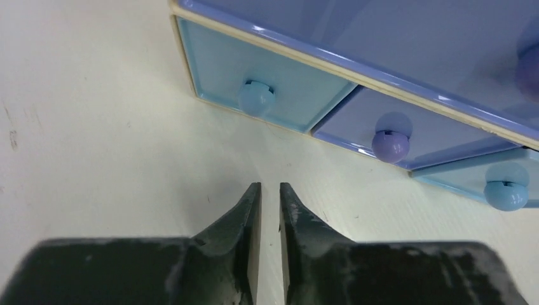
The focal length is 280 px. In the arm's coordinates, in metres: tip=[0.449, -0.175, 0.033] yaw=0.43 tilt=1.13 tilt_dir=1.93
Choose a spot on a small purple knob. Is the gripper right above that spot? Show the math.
Small purple knob: pixel (526, 73)
Spot straight below the gripper: (265, 191)
Offset right in the picture ≈ 0.063 m
Offset up in the picture ≈ 0.022 m
Picture right, in the arm's axes = (cos(yaw), sin(yaw)) = (cos(0.43), sin(0.43)) = (0.909, 0.417)
Picture up, in the arm's axes = (-sin(yaw), cos(yaw)) = (-0.417, 0.909)
Move = offset right × picture right + offset up × picture up = 0.063 × (0.909, 0.417) + 0.022 × (-0.417, 0.909) = (0.048, 0.046) m
Target = tip + move = (0.449, -0.175) + (0.048, 0.046) = (0.497, -0.129) m
Length of the move = √(0.048² + 0.046²) = 0.066 m
Lined up (within 0.02 m)? 0.066 ≥ 0.02, so no
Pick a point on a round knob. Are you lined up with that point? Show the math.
Round knob: pixel (389, 141)
Spot straight below the gripper: (265, 191)
Offset right in the picture ≈ 0.060 m
Offset up in the picture ≈ 0.022 m
Picture right, in the arm's axes = (cos(yaw), sin(yaw)) = (cos(0.43), sin(0.43)) = (0.909, 0.417)
Picture up, in the arm's axes = (-sin(yaw), cos(yaw)) = (-0.417, 0.909)
Move = offset right × picture right + offset up × picture up = 0.060 × (0.909, 0.417) + 0.022 × (-0.417, 0.909) = (0.045, 0.045) m
Target = tip + move = (0.449, -0.175) + (0.045, 0.045) = (0.494, -0.130) m
Length of the move = √(0.045² + 0.045²) = 0.064 m
Lined up (within 0.02 m)? 0.064 ≥ 0.02, so no
